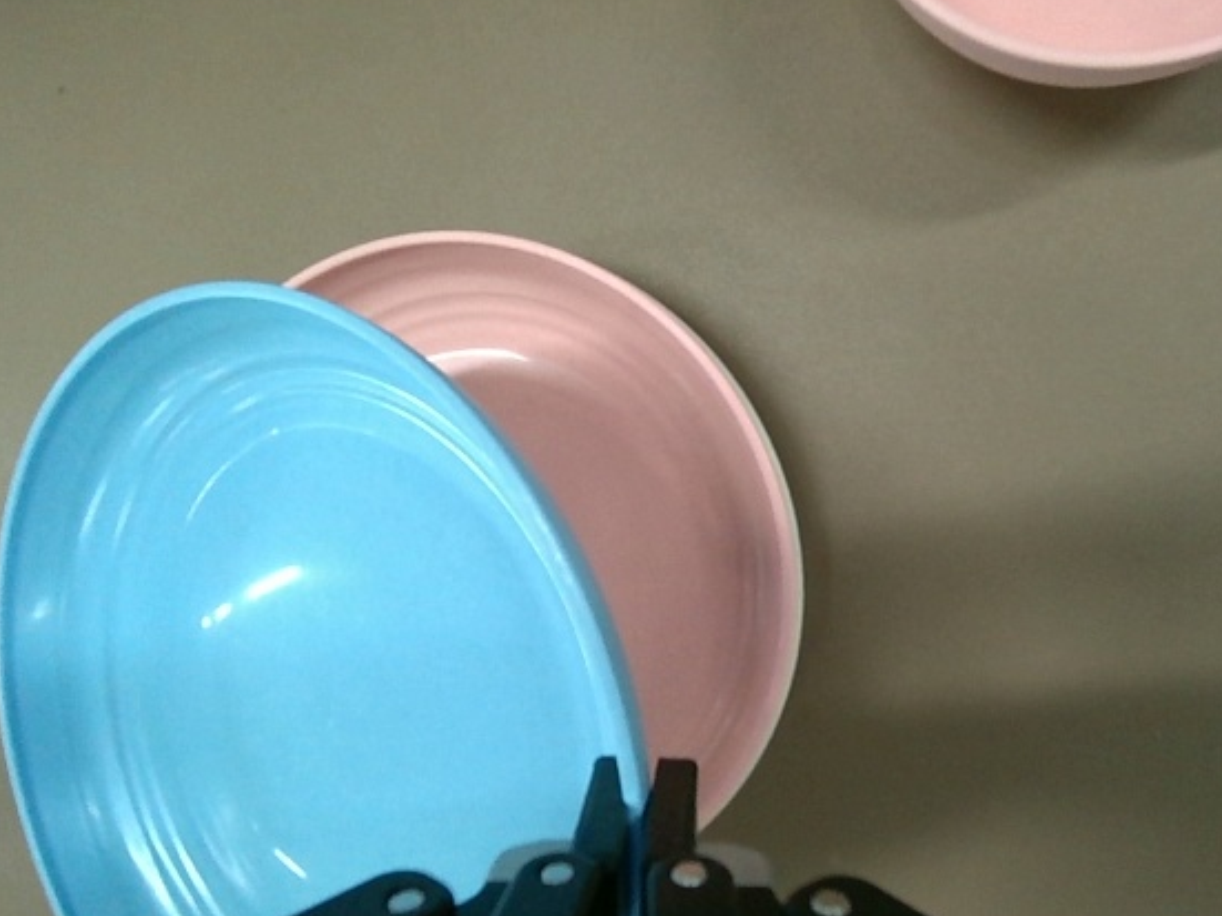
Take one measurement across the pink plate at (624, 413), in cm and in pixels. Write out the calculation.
Physical size ≈ 15.8 cm
Opposite edges: (437, 234), (786, 690)
Size in pixels = √((786 − 437)² + (690 − 234)²) = 574 px
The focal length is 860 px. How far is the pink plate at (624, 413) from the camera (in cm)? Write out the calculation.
Depth = focal length × physical size / size in pixels = 860 × 15.8 / 574 = 23.7 cm
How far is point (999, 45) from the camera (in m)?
0.181
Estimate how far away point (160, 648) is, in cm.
17.2
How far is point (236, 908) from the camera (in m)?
0.176
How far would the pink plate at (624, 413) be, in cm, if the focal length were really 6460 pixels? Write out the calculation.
Depth = focal length × physical size / size in pixels = 6460 × 15.8 / 574 = 177.8 cm
